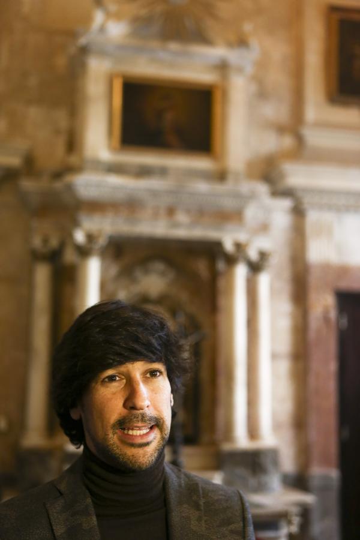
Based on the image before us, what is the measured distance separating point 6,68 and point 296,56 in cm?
344

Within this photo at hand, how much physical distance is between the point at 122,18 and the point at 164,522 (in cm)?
598

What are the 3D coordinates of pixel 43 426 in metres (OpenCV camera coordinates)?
(-1.40, 1.61, 6.34)

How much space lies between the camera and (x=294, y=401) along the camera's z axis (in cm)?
699

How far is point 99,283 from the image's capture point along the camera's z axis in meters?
6.42

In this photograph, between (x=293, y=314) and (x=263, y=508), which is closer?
(x=263, y=508)

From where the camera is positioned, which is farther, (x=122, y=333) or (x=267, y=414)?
(x=267, y=414)

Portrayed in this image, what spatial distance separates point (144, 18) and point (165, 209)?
6.78ft

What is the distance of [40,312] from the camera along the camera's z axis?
21.0ft

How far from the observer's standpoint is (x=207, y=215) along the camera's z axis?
639 cm

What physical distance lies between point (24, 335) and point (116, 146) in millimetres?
2251

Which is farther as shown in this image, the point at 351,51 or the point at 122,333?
the point at 351,51

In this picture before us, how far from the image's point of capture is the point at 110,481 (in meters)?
1.51

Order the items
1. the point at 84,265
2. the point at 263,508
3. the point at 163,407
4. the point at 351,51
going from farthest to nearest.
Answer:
the point at 351,51 → the point at 84,265 → the point at 263,508 → the point at 163,407

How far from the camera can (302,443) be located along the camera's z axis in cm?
695

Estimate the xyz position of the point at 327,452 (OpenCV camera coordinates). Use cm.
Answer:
(164, 203, 687)

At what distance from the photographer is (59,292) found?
6.64 m

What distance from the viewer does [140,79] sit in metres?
6.55

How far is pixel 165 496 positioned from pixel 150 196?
4.84m

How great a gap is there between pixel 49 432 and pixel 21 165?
2875 millimetres

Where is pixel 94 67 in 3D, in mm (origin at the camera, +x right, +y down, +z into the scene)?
(-888, -2104, 6410)

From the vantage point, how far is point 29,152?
6.76 m

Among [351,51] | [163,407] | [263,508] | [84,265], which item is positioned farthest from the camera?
[351,51]
